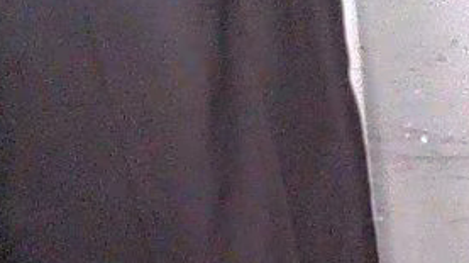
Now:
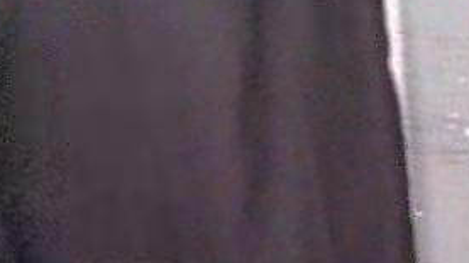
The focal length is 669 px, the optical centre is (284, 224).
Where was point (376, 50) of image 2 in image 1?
[337, 64]
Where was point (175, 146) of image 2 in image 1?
[146, 156]
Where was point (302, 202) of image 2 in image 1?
[268, 208]
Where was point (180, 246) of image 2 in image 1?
[152, 252]
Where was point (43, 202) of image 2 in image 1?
[19, 211]
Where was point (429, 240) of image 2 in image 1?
[389, 242]
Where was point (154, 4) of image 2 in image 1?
[125, 21]
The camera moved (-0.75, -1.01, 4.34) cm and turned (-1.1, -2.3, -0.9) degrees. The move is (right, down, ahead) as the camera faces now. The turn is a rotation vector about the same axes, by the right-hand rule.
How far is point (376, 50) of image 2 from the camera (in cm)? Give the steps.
Same point in image 1: (337, 64)
Lens distortion: small
Corrected for the turn = (337, 64) rotated by (1.1, 2.3, 0.9) degrees = (367, 51)
Disparity in x = 367 - 376 = -9 px, too small to triangulate
Depth ≈ 80.6 cm
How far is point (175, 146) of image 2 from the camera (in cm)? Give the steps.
Same point in image 1: (146, 156)
Lens distortion: small
Corrected for the turn = (146, 156) rotated by (1.1, 2.3, 0.9) degrees = (175, 142)
Disparity in y = 142 - 146 = -4 px, too small to triangulate
Depth ≈ 81.4 cm
